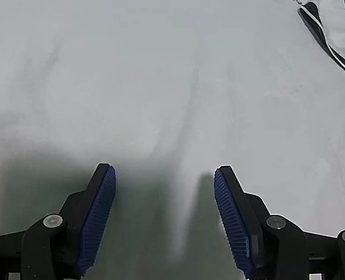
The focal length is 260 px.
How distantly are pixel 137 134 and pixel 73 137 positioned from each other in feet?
0.104

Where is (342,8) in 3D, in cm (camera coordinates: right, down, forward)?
(27.6, -19.4, 31.7)

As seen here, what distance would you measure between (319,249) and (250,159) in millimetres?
89

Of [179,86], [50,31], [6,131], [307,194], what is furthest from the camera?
[307,194]

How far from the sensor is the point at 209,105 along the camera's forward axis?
156 mm

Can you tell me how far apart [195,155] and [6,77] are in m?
0.106

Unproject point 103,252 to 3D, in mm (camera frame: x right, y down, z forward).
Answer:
(-30, 52, 109)

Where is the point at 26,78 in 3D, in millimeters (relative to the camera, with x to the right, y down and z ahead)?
(-71, -28, 113)

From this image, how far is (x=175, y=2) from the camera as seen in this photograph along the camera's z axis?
172 millimetres

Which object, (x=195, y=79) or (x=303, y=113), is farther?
(x=303, y=113)

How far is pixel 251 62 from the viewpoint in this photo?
187 mm

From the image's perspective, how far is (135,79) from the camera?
140 millimetres

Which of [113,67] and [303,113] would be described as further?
[303,113]

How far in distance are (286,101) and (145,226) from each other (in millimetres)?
142

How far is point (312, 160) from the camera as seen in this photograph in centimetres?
18.4

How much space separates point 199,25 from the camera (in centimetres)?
17.4

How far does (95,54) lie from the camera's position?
134 mm

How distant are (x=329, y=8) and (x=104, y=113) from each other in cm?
36.3

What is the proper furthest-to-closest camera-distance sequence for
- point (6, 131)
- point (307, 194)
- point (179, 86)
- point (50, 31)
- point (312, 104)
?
point (312, 104)
point (307, 194)
point (179, 86)
point (50, 31)
point (6, 131)

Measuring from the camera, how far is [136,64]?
0.143 metres

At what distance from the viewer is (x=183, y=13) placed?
17.2 centimetres

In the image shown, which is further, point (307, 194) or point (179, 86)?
point (307, 194)

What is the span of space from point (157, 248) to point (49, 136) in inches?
2.87
